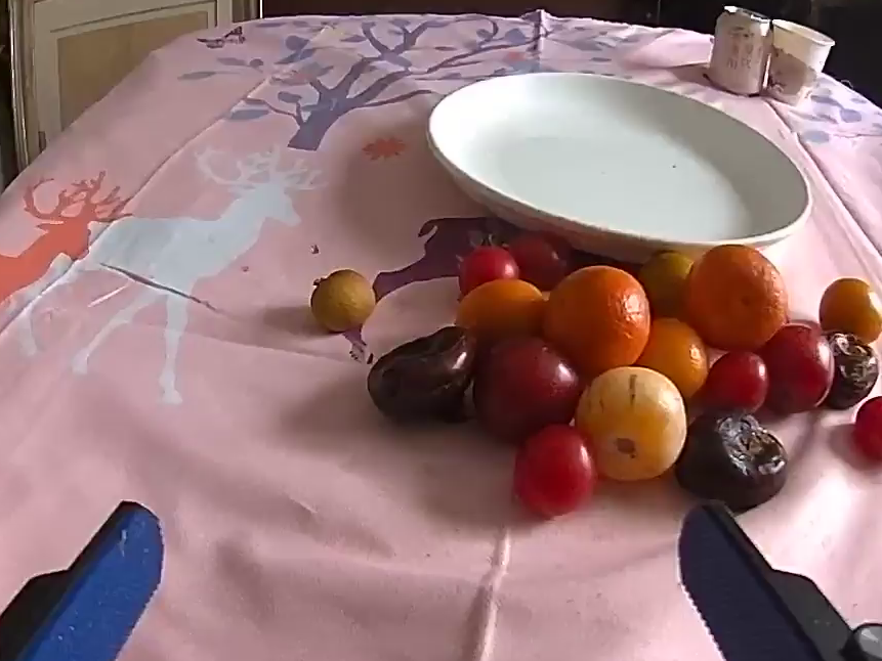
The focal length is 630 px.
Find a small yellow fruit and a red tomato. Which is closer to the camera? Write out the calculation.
Small yellow fruit: at (344, 300), depth ≈ 28.3 cm
Red tomato: at (555, 475), depth ≈ 20.5 cm
Comparison: 20.5 < 28.3
Answer: red tomato
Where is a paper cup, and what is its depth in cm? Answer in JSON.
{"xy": [799, 50], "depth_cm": 53.5}
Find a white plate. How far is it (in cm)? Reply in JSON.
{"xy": [629, 170], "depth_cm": 41.3}
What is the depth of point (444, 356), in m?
0.234
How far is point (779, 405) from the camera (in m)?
0.245
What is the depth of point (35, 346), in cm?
27.0
